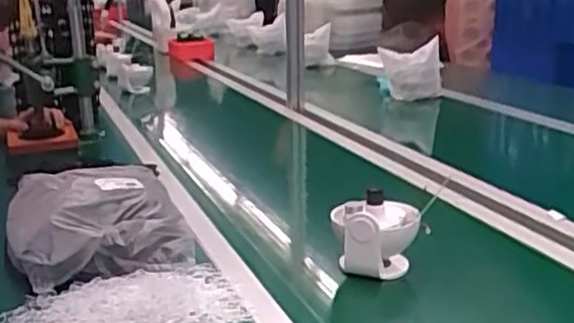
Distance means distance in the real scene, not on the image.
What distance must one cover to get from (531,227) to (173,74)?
6.385 feet

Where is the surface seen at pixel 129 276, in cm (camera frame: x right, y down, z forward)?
(-20.5, 14.9, 90.0)

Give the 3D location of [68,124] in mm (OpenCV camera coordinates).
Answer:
(-458, -78, 1453)

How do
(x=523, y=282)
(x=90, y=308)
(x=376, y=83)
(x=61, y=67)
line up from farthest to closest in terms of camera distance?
(x=376, y=83)
(x=61, y=67)
(x=523, y=282)
(x=90, y=308)

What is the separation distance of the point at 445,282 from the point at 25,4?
958 mm

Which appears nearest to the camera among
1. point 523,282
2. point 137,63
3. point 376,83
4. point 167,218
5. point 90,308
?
point 90,308

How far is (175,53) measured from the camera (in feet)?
8.946

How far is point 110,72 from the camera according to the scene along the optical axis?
7.151ft

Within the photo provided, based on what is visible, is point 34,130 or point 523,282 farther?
point 34,130

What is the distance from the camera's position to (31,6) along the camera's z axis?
1369mm

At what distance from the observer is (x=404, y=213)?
98.0cm

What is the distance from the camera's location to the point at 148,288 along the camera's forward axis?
84.4 cm

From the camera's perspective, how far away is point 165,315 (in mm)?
800

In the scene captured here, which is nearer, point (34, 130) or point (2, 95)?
point (34, 130)

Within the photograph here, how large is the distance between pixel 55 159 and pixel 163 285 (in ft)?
2.116

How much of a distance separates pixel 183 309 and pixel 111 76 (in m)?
1.463

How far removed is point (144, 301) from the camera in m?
0.819

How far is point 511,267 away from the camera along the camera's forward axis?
0.900 metres

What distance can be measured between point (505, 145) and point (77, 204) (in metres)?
2.057

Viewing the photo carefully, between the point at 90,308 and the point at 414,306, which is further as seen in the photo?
the point at 414,306

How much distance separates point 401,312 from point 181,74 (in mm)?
2037

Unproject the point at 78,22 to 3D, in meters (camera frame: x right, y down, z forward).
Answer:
(-0.393, -0.263, 1.318)

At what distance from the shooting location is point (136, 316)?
79.6 cm
